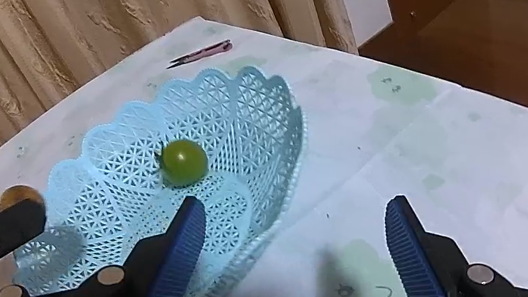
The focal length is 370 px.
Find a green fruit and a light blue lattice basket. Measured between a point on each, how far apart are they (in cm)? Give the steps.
Green fruit: pixel (182, 158), depth ≈ 25.1 cm
Light blue lattice basket: pixel (109, 198), depth ≈ 25.9 cm
Gap across the image ≈ 7.6 cm
Depth gap = 25.9 - 25.1 = 0.8 cm
Total distance = √(gap across the image² + depth gap²) = √(7.6² + 0.8²) = 7.6 cm
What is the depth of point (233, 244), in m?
0.205
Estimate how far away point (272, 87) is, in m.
0.235
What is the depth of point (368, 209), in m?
0.195
